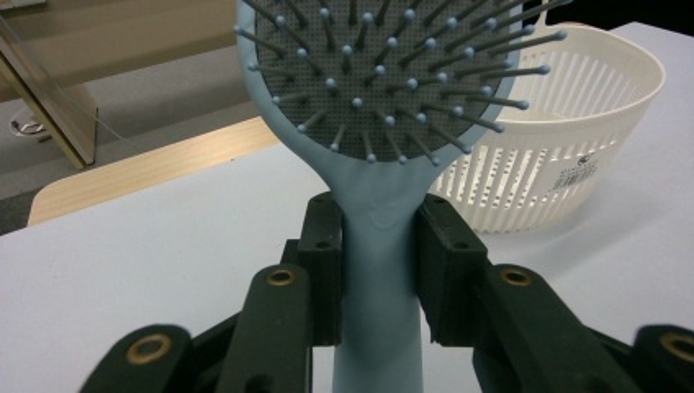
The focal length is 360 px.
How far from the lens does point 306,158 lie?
88 mm

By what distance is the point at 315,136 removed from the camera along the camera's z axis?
0.278 ft

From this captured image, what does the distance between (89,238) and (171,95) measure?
182.8cm

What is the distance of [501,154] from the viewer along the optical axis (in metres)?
0.204

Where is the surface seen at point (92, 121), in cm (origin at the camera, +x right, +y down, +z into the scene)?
(-120.0, -35.3, 165.8)

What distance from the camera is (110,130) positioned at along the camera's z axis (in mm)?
1666

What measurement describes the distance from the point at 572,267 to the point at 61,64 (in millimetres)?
1629

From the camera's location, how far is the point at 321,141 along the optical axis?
85mm

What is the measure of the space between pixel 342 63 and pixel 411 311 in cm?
6.5

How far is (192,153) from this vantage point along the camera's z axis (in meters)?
0.400

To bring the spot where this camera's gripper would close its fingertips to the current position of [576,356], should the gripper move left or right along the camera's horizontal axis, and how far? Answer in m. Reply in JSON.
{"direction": "right", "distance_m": 0.024}

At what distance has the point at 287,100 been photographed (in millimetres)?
80

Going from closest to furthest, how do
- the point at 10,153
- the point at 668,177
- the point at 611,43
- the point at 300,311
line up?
the point at 300,311 → the point at 611,43 → the point at 668,177 → the point at 10,153

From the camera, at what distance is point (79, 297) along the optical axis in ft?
0.815

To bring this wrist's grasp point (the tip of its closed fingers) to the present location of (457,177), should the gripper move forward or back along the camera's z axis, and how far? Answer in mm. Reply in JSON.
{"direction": "forward", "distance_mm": 120}

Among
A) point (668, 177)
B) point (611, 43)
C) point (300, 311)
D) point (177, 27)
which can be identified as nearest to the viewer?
point (300, 311)

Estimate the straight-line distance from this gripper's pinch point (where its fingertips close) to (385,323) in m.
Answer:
0.033

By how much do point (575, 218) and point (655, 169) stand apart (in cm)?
10.5

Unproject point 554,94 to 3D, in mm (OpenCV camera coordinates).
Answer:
(176, -88, 301)

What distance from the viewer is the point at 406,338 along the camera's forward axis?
0.095 m

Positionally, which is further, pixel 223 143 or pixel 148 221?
pixel 223 143

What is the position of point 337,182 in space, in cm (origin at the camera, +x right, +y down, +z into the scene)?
(-0.2, -0.4, 8.9)

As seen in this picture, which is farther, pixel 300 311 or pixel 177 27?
pixel 177 27

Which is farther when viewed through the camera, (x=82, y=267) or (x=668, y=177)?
(x=668, y=177)

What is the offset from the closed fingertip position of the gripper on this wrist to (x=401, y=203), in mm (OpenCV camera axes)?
(4, -6, -24)

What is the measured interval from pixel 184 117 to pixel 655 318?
1845 millimetres

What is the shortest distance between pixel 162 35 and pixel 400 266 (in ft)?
5.098
